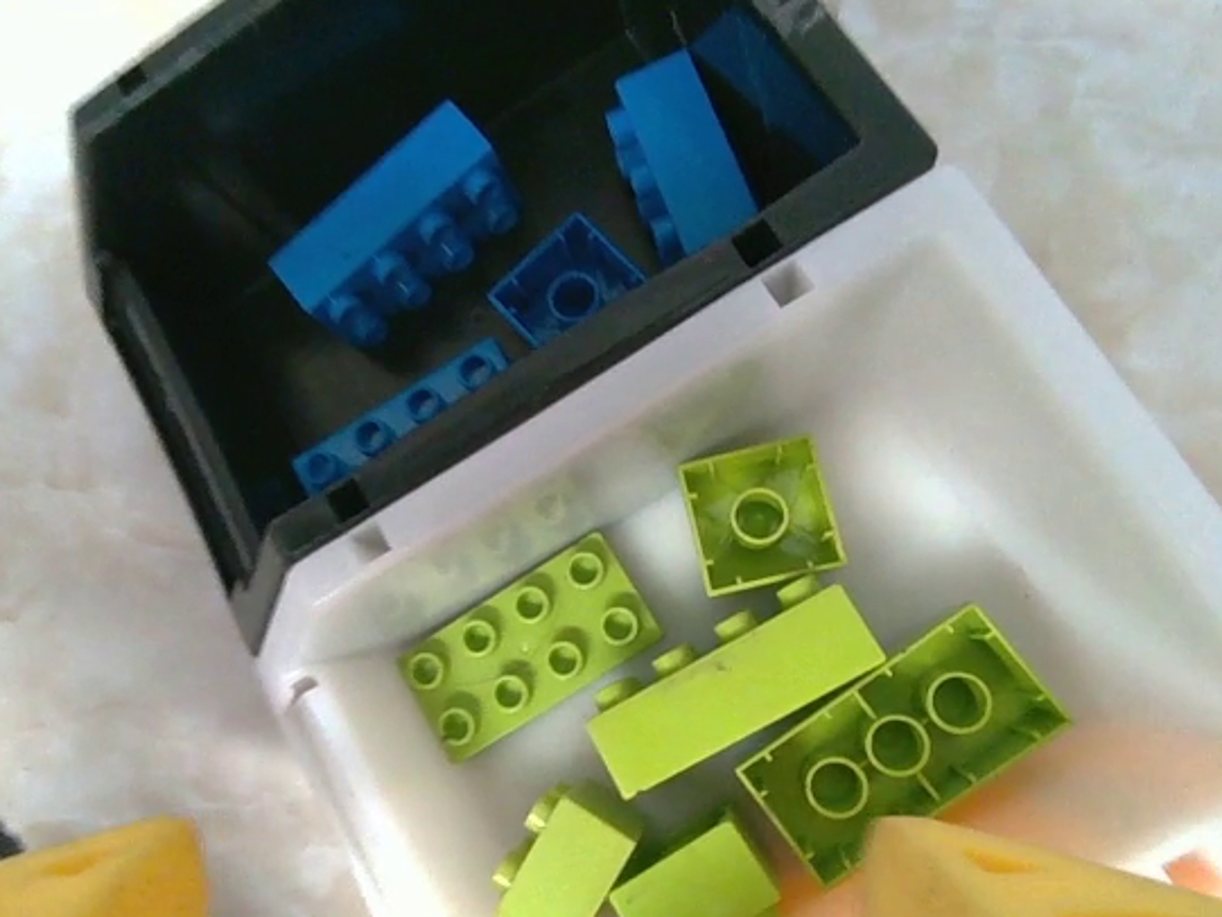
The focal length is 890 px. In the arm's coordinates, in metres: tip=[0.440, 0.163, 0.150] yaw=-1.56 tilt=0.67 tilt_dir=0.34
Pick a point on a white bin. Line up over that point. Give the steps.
White bin: pixel (1074, 357)
Going straight down, the gripper lands at: (651, 769)
Offset right in the picture ≈ 0.077 m
Offset up in the picture ≈ 0.071 m
Picture right, in the arm's axes = (cos(yaw), sin(yaw)) = (cos(-1.56), sin(-1.56)) = (0.011, -1.000)
Picture up, in the arm's axes = (-sin(yaw), cos(yaw)) = (1.000, 0.011)
Move = offset right × picture right + offset up × picture up = 0.077 × (0.011, -1.000) + 0.071 × (1.000, 0.011) = (0.072, -0.076) m
Goal = tip + move = (0.440, 0.163) + (0.072, -0.076) = (0.512, 0.087) m
Distance to move = √(0.072² + (-0.076)²) = 0.105 m
Lined up before moving (within 0.02 m)? 0.105 ≥ 0.02, so no
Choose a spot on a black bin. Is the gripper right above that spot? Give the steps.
Black bin: pixel (111, 177)
Going straight down, the gripper lands at: (651, 769)
Offset right in the picture ≈ -0.120 m
Offset up in the picture ≈ 0.138 m
Picture right, in the arm's axes = (cos(yaw), sin(yaw)) = (cos(-1.56), sin(-1.56)) = (0.011, -1.000)
Picture up, in the arm's axes = (-sin(yaw), cos(yaw)) = (1.000, 0.011)
Move = offset right × picture right + offset up × picture up = -0.120 × (0.011, -1.000) + 0.138 × (1.000, 0.011) = (0.137, 0.122) m
Goal = tip + move = (0.440, 0.163) + (0.137, 0.122) = (0.577, 0.285) m
Distance to move = √(0.137² + 0.122²) = 0.183 m
Lined up (within 0.02 m)? 0.183 ≥ 0.02, so no
